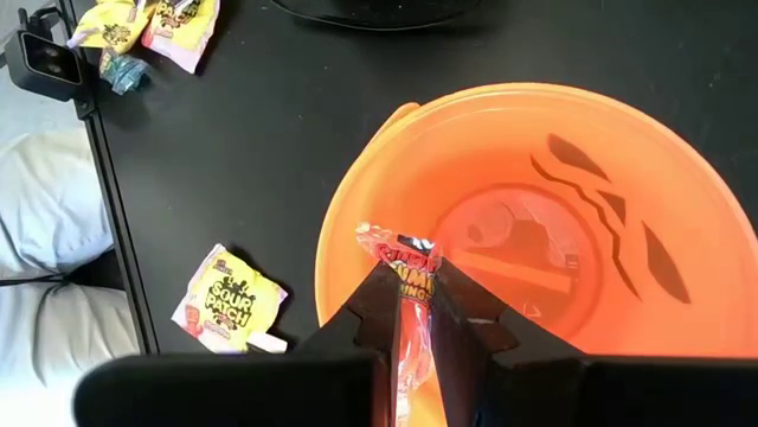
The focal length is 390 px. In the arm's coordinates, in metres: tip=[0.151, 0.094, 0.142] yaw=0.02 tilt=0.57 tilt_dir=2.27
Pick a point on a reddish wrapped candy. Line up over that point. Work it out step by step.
Reddish wrapped candy: at (406, 263)
Where the gripper would land: (480, 256)
Gap right in the image ≈ 0.002 m
Gap up in the image ≈ 0.005 m
Image right, in the arm's axes = (cos(yaw), sin(yaw)) = (cos(0.02), sin(0.02)) = (1.000, 0.020)
Image up, in the arm's axes = (-sin(yaw), cos(yaw)) = (-0.020, 1.000)
Move = gap right * image right + gap up * image up = 0.002 * (1.000, 0.020) + 0.005 * (-0.020, 1.000) = (0.002, 0.005) m
New position = tip + move = (0.151, 0.094) + (0.002, 0.005) = (0.153, 0.099) m
Distance to move = sqrt(0.002^2 + 0.005^2) = 0.005 m
Lined up already (within 0.02 m)? 0.005 < 0.02, so yes
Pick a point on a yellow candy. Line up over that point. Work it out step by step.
Yellow candy: at (231, 300)
Where the gripper would land: (480, 256)
Gap right in the image ≈ -0.179 m
Gap up in the image ≈ -0.035 m
Image right, in the arm's axes = (cos(yaw), sin(yaw)) = (cos(0.02), sin(0.02)) = (1.000, 0.020)
Image up, in the arm's axes = (-sin(yaw), cos(yaw)) = (-0.020, 1.000)
Move = gap right * image right + gap up * image up = -0.179 * (1.000, 0.020) + (-0.035) * (-0.020, 1.000) = (-0.178, -0.039) m
New position = tip + move = (0.151, 0.094) + (-0.178, -0.039) = (-0.027, 0.055) m
Distance to move = sqrt((-0.178)^2 + (-0.039)^2) = 0.182 m
Lined up already (within 0.02 m)? 0.182 >= 0.02, so no
